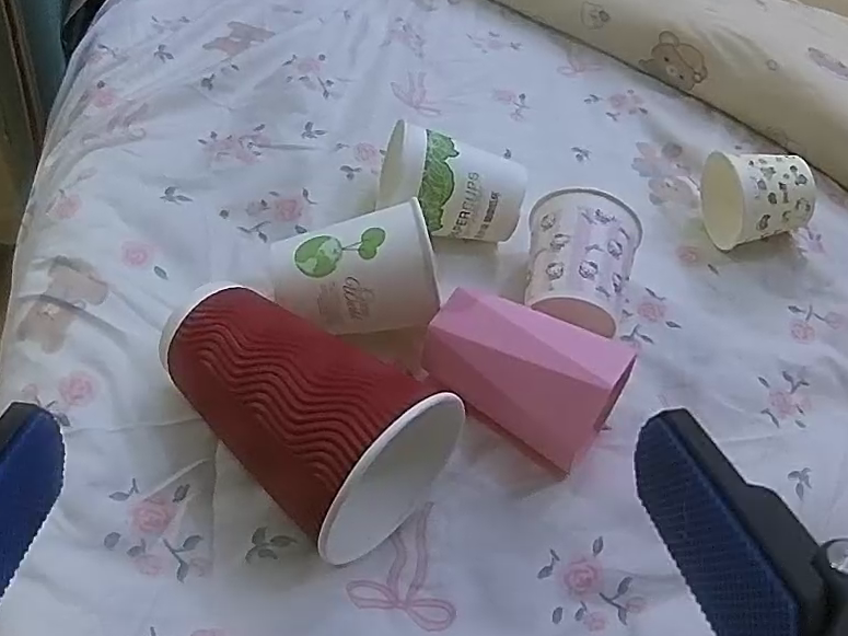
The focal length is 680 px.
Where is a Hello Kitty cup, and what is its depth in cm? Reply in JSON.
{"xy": [580, 251], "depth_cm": 34.6}
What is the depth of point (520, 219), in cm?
44.0
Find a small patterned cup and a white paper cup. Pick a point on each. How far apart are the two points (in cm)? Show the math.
Small patterned cup: at (761, 196), depth: about 38.9 cm
White paper cup: at (356, 273), depth: about 33.0 cm
Offset in the image plane: about 27.4 cm
Depth offset = 38.9 - 33.0 = 5.9 cm
Total distance = sqrt(offset in the image plane^2 + depth offset^2) = sqrt(27.4^2 + 5.9^2) = 28.0 cm
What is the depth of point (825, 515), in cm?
27.3
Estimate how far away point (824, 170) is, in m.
0.47
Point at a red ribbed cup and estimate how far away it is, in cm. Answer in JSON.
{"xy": [306, 420], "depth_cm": 24.7}
